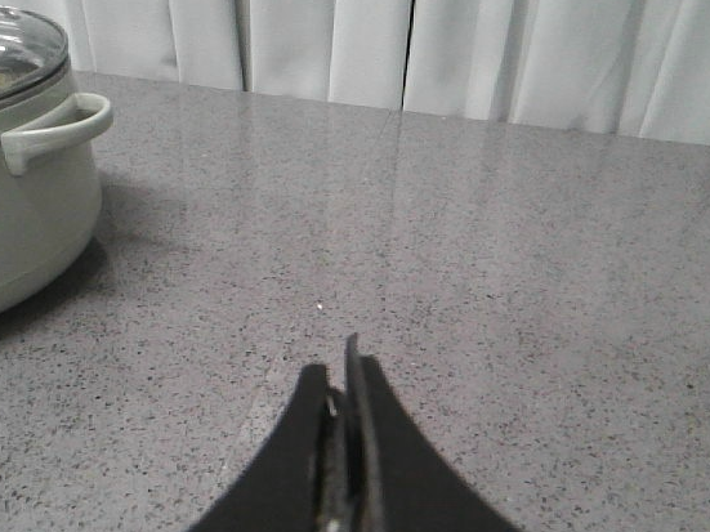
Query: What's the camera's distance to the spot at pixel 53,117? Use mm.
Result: ~355mm.
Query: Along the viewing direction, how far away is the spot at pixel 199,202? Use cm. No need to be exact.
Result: ~53cm.
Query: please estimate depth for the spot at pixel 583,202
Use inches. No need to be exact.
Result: ~23in.
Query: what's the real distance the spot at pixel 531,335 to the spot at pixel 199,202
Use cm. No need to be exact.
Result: ~29cm.
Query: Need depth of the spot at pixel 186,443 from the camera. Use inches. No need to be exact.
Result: ~13in.
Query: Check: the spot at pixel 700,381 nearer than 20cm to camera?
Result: No.
